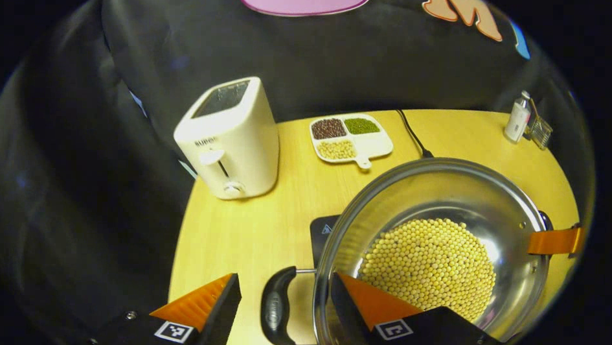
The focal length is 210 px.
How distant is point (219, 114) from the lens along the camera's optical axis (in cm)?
26.0

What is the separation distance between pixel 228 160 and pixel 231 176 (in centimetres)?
3.2

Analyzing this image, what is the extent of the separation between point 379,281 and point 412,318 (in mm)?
132

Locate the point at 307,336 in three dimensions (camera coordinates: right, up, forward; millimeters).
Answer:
(9, -212, 167)

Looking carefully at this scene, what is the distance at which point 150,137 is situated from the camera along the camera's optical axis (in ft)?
1.454

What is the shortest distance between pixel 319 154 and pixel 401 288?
0.935 ft

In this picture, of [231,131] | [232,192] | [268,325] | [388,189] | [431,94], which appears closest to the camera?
[268,325]

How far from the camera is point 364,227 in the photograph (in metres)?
0.195

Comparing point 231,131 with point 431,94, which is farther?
point 431,94

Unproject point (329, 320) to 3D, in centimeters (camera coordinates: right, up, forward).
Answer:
(2.2, -12.2, 11.5)

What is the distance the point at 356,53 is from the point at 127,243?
75.0cm

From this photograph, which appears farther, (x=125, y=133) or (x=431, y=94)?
(x=431, y=94)

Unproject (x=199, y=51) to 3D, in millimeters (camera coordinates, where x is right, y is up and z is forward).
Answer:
(-212, 301, 328)

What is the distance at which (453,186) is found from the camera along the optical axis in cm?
19.8

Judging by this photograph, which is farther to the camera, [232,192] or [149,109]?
[149,109]

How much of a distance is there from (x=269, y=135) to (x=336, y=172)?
0.454ft

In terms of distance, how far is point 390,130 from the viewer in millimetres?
450

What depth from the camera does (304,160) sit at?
0.397m

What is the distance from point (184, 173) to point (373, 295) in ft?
2.158

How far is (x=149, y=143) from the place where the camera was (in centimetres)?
44.6

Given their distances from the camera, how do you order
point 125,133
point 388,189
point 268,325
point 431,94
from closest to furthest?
point 268,325, point 388,189, point 125,133, point 431,94

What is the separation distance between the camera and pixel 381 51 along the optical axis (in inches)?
14.77

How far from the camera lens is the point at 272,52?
368mm
